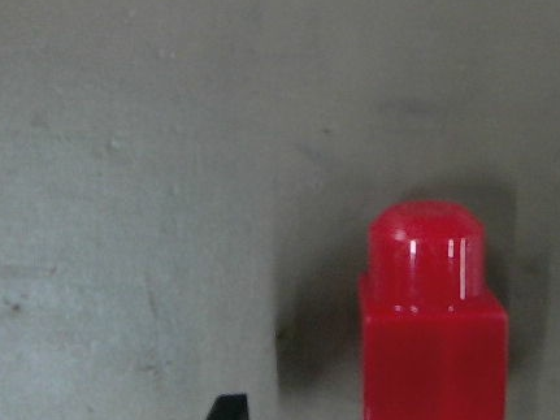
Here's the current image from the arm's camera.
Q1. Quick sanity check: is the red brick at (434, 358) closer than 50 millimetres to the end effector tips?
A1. Yes

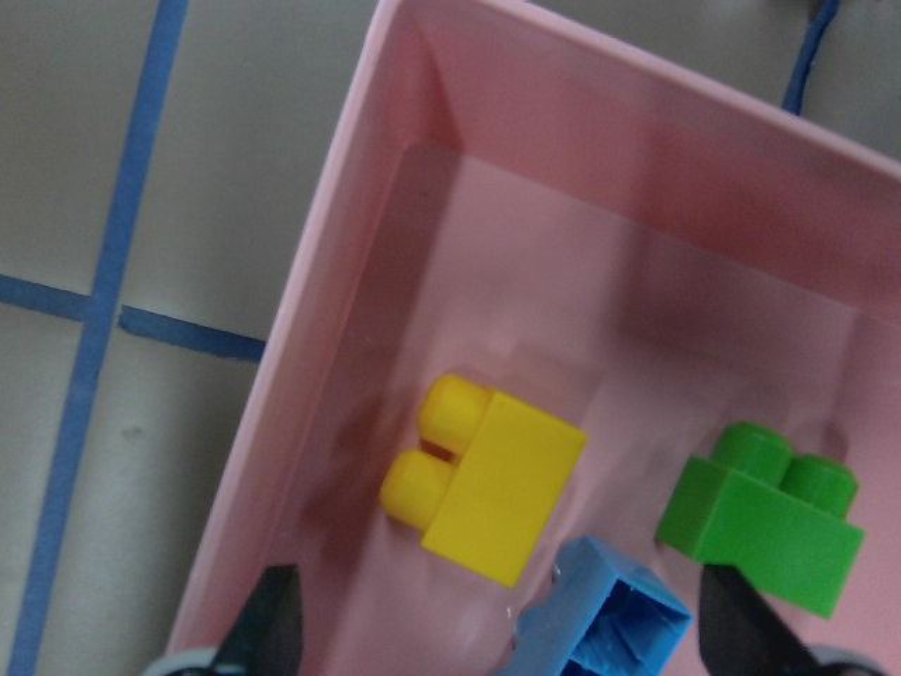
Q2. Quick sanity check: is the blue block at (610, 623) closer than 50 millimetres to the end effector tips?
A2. No

